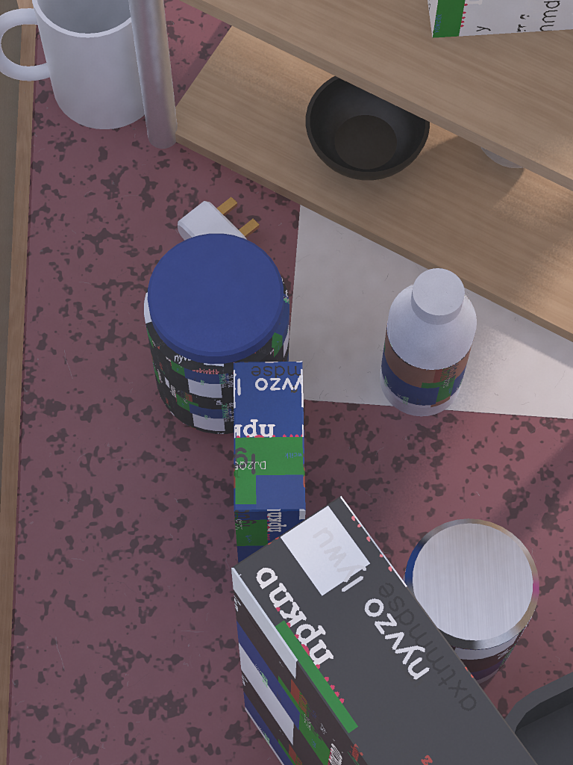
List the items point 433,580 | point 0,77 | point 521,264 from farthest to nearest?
point 0,77 → point 521,264 → point 433,580

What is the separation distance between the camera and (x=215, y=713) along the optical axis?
97.3cm

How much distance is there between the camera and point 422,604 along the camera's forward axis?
88.6 cm

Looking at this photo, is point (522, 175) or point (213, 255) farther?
point (522, 175)

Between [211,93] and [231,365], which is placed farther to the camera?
[211,93]

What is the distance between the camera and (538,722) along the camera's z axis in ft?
3.179

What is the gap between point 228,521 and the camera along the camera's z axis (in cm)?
101.9

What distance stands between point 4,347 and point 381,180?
825 mm

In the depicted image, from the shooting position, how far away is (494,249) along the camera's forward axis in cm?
107.9

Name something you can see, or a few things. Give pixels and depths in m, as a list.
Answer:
- bowl (362, 131): 1.108 m
- jar (213, 324): 0.933 m

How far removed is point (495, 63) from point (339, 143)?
0.194 metres

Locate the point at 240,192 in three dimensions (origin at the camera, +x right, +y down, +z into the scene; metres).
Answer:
(-0.031, -0.129, 1.108)

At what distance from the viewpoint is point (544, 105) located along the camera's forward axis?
92.0cm

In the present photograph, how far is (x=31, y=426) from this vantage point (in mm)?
1042

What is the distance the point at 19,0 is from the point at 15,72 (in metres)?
0.970

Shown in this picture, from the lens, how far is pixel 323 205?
109.1 centimetres

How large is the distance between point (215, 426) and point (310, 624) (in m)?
0.355

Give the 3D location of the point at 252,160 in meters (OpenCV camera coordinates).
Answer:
(-0.023, -0.150, 1.104)
